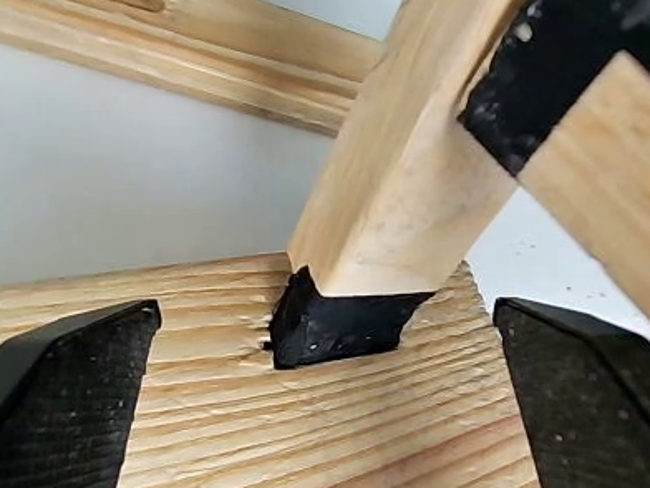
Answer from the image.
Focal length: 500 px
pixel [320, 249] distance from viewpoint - 11.3cm
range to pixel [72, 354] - 6.9cm
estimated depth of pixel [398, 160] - 9.2cm
